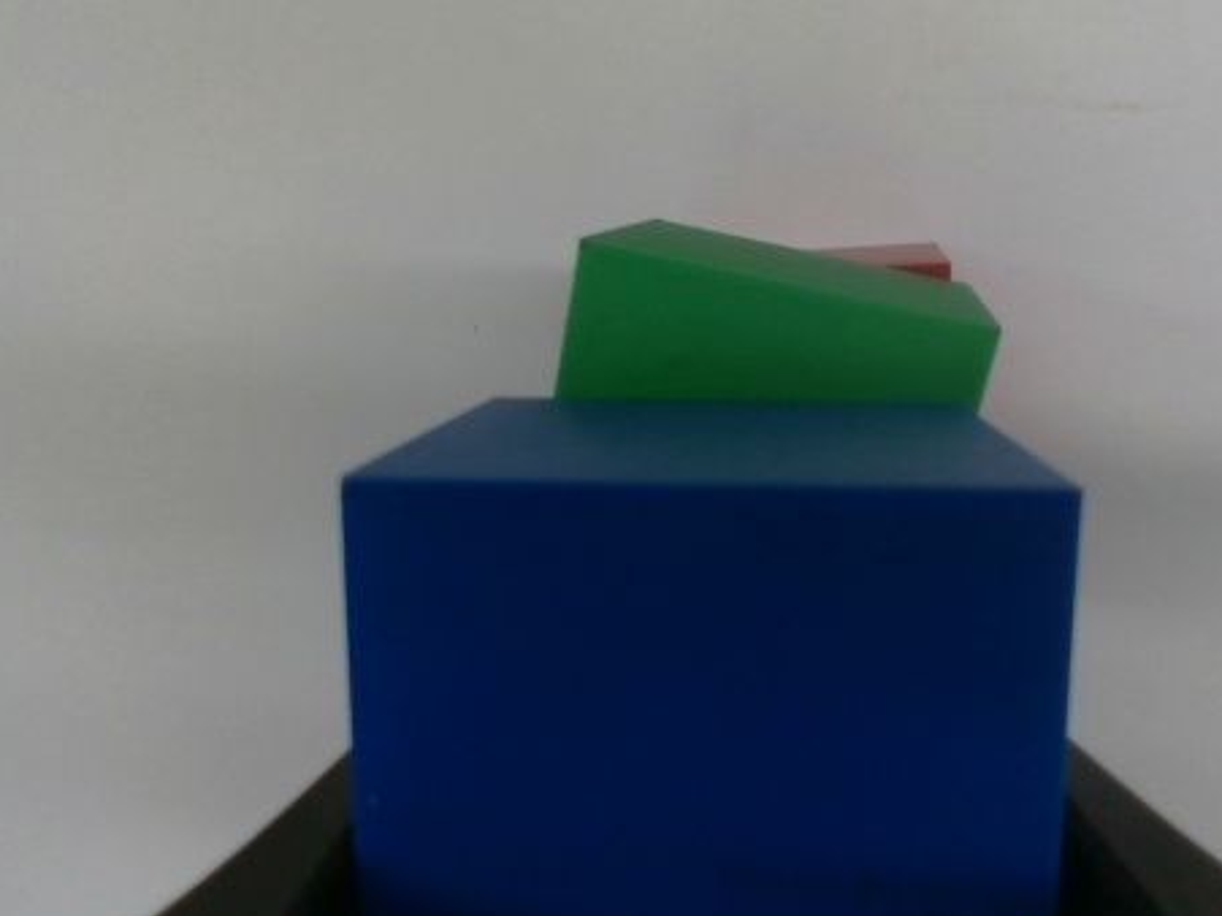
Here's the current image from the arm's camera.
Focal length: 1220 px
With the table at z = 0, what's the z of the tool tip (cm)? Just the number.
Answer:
13.0
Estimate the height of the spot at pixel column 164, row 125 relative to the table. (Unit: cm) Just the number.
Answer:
0.0
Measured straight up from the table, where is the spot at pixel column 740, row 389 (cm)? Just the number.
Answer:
9.5
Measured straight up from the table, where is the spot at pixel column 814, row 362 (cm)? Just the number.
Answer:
9.5
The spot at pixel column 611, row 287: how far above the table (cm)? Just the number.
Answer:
9.7
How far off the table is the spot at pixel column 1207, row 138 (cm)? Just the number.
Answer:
0.0
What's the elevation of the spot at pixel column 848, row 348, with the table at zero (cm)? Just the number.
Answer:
9.5
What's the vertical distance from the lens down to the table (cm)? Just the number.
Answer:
24.0
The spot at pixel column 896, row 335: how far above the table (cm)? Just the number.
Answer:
9.5
